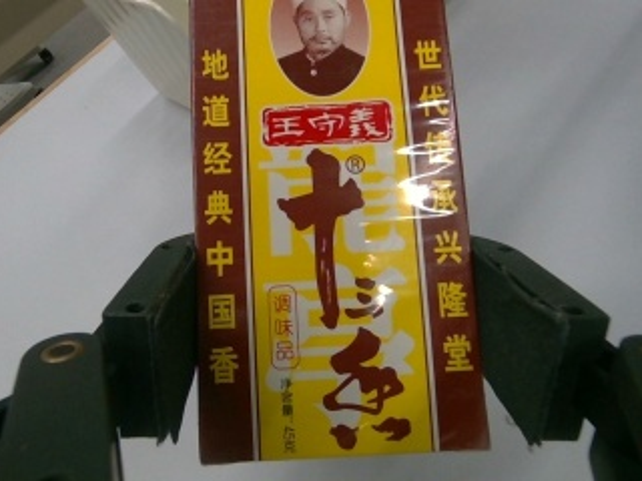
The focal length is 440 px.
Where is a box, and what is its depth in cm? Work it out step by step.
Location: (342, 369)
Endpoints: (196, 232), (465, 219)
Span in the image = √((465 − 196)² + (232 − 219)²) = 269 px
Actual span ≈ 5.0 cm
Depth = focal length × actual span ÷ span in the image = 440 × 5.0 ÷ 269 = 8.2 cm
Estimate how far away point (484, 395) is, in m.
0.078
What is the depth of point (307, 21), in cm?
8.6
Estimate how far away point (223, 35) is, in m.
0.086
